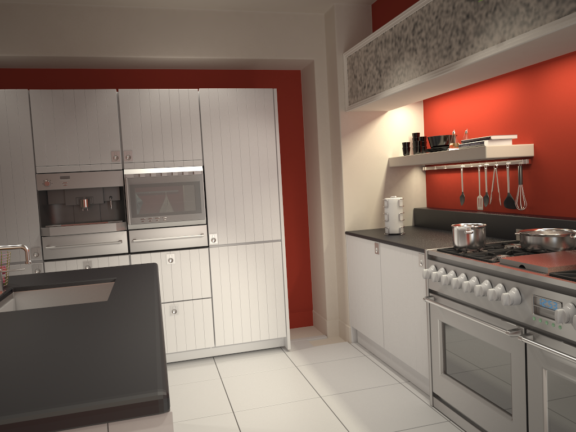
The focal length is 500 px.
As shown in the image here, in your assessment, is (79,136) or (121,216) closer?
(79,136)

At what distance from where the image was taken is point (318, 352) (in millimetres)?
4301

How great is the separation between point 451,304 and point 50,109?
3152mm

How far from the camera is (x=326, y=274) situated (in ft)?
15.5

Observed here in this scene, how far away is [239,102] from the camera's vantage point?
412 centimetres

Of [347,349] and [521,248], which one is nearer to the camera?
[521,248]

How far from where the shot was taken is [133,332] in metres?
1.60

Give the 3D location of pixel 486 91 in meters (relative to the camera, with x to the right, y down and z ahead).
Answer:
(1.49, -0.91, 3.73)

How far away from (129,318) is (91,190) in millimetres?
2477

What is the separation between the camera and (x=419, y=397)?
333 cm

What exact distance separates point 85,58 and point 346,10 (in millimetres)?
2263

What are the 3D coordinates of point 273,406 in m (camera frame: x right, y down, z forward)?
(-0.10, 1.29, 3.32)

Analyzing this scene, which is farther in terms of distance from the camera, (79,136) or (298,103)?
(298,103)

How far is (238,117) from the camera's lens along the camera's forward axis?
4.13 m

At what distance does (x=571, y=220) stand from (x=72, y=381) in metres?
2.77

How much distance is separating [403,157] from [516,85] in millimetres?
1096

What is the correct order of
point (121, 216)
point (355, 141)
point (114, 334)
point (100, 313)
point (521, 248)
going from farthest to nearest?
1. point (355, 141)
2. point (121, 216)
3. point (521, 248)
4. point (100, 313)
5. point (114, 334)

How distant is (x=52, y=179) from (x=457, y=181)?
3231 millimetres

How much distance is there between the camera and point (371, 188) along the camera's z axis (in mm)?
4510

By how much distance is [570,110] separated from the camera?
9.88 ft

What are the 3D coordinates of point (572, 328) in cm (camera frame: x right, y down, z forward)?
(118, 48, 206)

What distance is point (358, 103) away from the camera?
415cm

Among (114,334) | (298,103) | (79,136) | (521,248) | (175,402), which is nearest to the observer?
(114,334)
